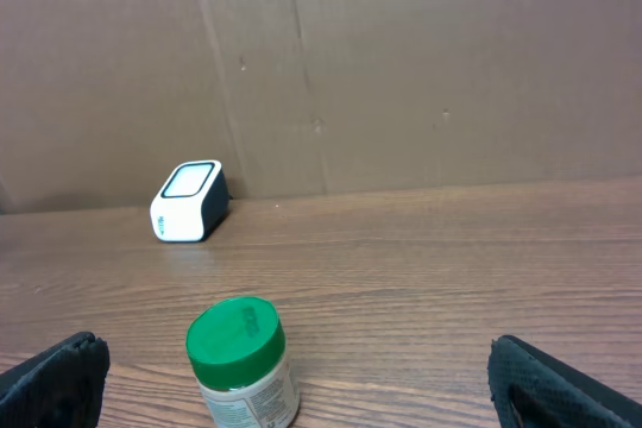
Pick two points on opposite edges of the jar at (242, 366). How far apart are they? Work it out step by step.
Physical size: about 6.2 cm
Edge pixels: (196, 378), (288, 355)
Size in the image = sqrt((288 - 196)^2 + (378 - 355)^2) = 95 px
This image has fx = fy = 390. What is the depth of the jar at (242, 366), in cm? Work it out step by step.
Distance = focal length * physical size / size in the image = 390 * 6.2 / 95 = 25.5 cm
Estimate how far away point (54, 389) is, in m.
0.072
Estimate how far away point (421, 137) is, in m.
0.582
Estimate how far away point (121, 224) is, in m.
0.704
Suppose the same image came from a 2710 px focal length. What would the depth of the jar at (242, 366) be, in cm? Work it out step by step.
Distance = focal length * physical size / size in the image = 2710 * 6.2 / 95 = 176.9 cm
